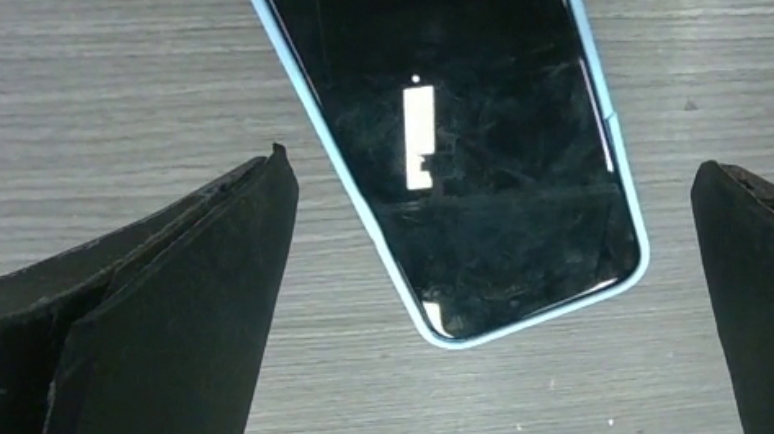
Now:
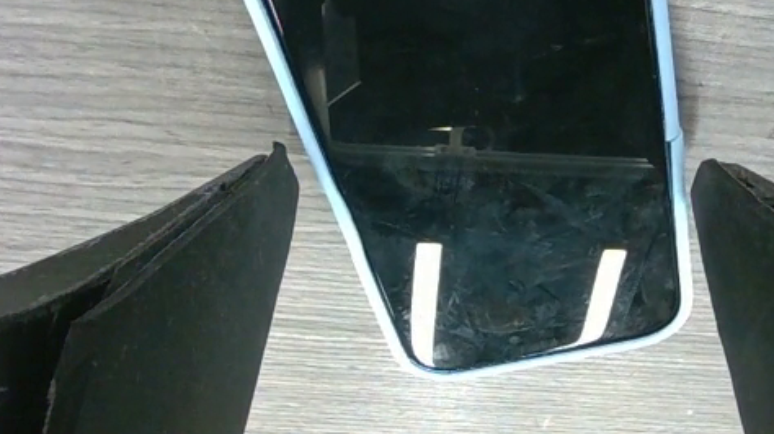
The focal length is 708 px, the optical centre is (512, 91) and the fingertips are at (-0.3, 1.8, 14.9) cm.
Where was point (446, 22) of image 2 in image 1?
[426, 51]
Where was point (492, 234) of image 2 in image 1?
[484, 213]
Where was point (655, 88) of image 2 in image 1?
[590, 82]
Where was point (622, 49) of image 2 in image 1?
[560, 54]
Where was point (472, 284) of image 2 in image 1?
[474, 259]
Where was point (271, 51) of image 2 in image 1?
[301, 89]
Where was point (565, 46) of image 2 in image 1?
[518, 57]
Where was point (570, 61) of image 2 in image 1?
[523, 67]
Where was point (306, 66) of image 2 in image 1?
[326, 98]
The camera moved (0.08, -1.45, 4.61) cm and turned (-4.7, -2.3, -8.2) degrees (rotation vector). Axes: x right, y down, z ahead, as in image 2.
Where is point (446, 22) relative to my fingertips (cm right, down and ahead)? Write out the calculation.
Match in image 1: (426, 51)
Lens distortion: small
With the camera's turn undone = (426, 51) rotated by (4.7, 2.3, 8.2) degrees = (465, -17)
Shift in y = -17 - 22 = -39 px
Pixels from centre = -17 - 91 = -108 px
Depth = (focal length · move down - pixels from centre · move ahead) / shift = (708 · (-1.45) - (-108) · 4.61) / (-39) = (-1026.6 - (-497.88)) / (-39) = -528.72 / (-39) = 13.6 cm
Right of the camera = (x - centre x) · depth / focal length = (446 - 512) · 13.6 / 708 = -1.3 cm
Down from the camera = (y - centre y) · depth / focal length = (22 - 91) · 13.6 / 708 = -1.3 cm
From the fingertips = (right, down, depth) - fingertips = (-1.3, -1.3, 13.6) - (-0.3, 1.8, 14.9) = (-1.0, -3.1, -1.3) cm
Between the fingers? no
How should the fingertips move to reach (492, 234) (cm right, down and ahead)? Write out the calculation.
Match in image 1: (484, 213)
Lens distortion: small
With the camera's turn undone = (484, 213) rotated by (4.7, 2.3, 8.2) degrees = (500, 151)
Shift in y = 151 - 234 = -83 px
Pixels from centre = 151 - 91 = 60 px
Depth = (focal length · move down - pixels from centre · move ahead) / shift = (708 · (-1.45) - 60 · 4.61) / (-83) = (-1026.6 - 276.6) / (-83) = -1303.2 / (-83) = 15.7 cm
Right of the camera = (x - centre x) · depth / focal length = (492 - 512) · 15.7 / 708 = -0.4 cm
Down from the camera = (y - centre y) · depth / focal length = (234 - 91) · 15.7 / 708 = 3.2 cm
From the fingertips = (right, down, depth) - fingertips = (-0.4, 3.2, 15.7) - (-0.3, 1.8, 14.9) = (-0.1, 1.4, 0.8) cm
Between the fingers? maybe
